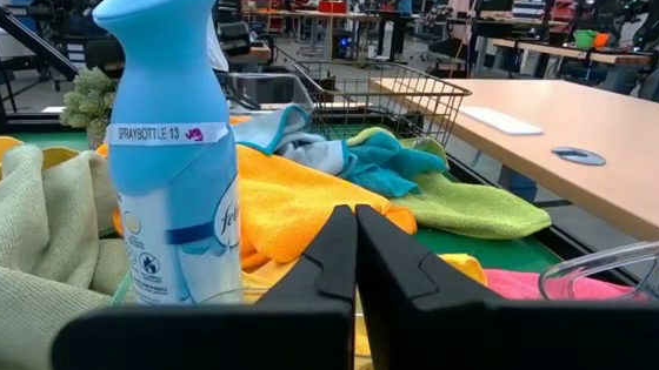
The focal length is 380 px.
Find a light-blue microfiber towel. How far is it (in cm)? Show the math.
Position in the image: (273, 134)
Edges: (250, 120), (347, 150)
Size in the image = sqrt((347 - 250)**2 + (150 - 120)**2) = 102 px
Physical size ~ 11.3 cm
Depth = focal length * physical size / size in the image = 380 * 11.3 / 102 = 42.1 cm
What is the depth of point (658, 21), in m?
3.20
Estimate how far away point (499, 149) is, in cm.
65.1
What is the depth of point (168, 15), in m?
0.15
